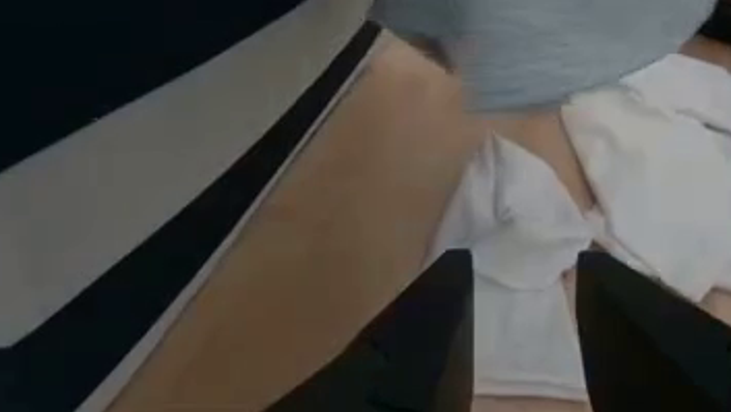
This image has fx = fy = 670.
Prompt: Depth-wise, the spot at (x=388, y=328) or the spot at (x=545, y=390): which comes first?
Response: the spot at (x=388, y=328)

Prompt: Give me the depth of the spot at (x=286, y=73). Round it.
Response: roughly 27 centimeters

Prompt: Checking: how far is the spot at (x=603, y=282) from my camera right now? Round it.
Response: roughly 9 centimeters

Prompt: Order the spot at (x=421, y=286) and the spot at (x=539, y=214) by distance to the camera: which is closest?
Response: the spot at (x=421, y=286)

